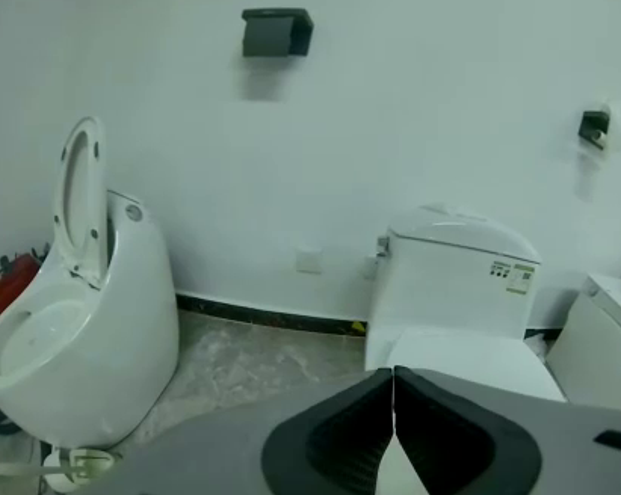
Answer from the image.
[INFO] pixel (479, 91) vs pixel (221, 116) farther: pixel (221, 116)
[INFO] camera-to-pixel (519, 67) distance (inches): 15.7
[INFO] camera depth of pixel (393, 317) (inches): 18.2
